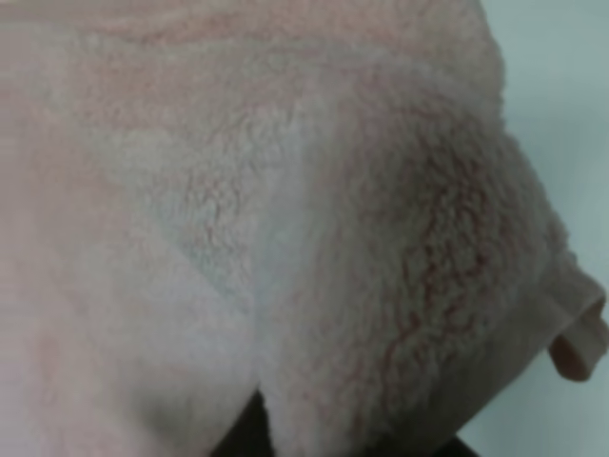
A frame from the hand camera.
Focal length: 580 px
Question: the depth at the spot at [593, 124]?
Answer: around 340 millimeters

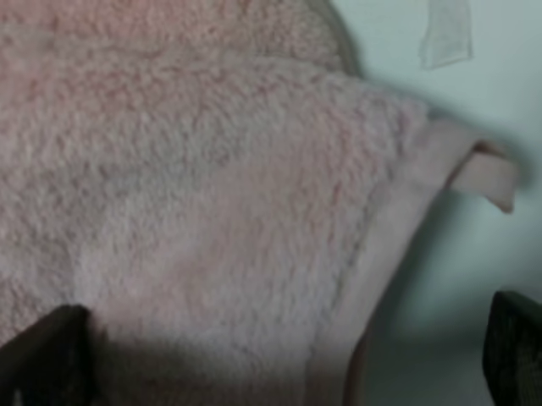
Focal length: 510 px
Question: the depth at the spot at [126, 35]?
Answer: around 113 millimeters

